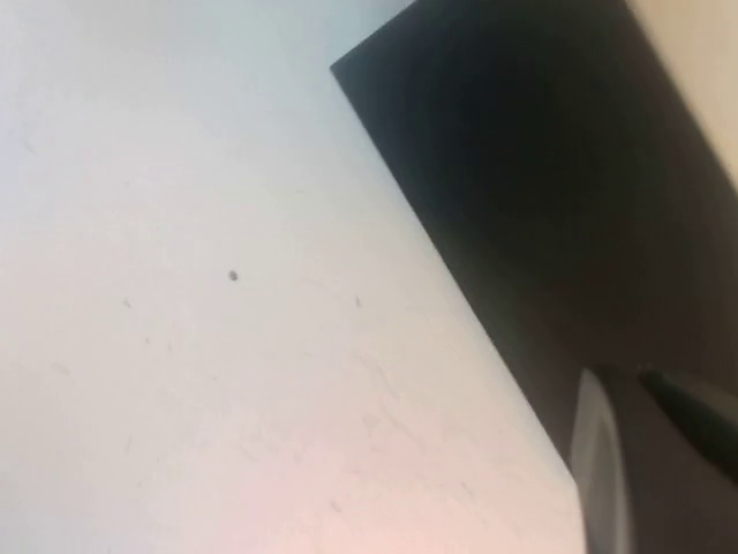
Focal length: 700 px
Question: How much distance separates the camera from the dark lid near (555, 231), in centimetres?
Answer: 21.9 centimetres.

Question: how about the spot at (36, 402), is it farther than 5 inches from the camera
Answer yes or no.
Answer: Yes.

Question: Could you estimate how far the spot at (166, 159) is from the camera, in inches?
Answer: It's about 10.7 inches away.

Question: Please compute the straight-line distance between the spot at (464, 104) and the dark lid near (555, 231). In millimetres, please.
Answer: Roughly 50 millimetres in a straight line.

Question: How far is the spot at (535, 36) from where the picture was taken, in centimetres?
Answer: Around 21.5 centimetres.

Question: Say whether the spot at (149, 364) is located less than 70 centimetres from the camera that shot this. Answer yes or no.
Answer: Yes.

